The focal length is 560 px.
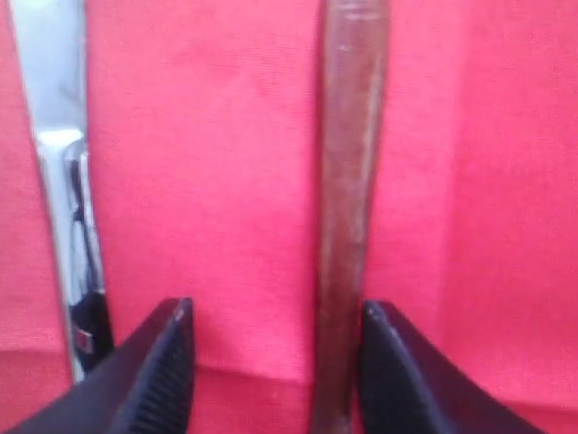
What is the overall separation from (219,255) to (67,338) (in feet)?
0.125

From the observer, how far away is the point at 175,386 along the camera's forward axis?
0.101m

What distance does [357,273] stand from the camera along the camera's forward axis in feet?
0.410

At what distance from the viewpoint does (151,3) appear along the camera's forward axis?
0.120 meters

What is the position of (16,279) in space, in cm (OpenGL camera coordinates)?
(-6.0, -1.4, -12.5)

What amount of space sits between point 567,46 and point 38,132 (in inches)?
4.62

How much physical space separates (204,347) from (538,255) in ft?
0.254

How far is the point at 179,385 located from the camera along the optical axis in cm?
10.4

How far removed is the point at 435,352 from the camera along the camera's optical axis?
0.096 metres

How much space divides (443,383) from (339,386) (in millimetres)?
43

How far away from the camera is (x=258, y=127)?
0.123 m

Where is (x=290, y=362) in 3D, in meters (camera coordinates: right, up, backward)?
(0.000, -0.033, -0.128)

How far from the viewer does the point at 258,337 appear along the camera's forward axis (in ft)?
0.417

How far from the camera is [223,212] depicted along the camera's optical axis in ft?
0.409

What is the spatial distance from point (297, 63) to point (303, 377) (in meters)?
0.070

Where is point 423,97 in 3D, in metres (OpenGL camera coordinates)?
(0.030, 0.026, -0.124)

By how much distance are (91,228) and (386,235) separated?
65 millimetres

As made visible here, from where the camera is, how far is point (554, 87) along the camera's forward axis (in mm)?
124
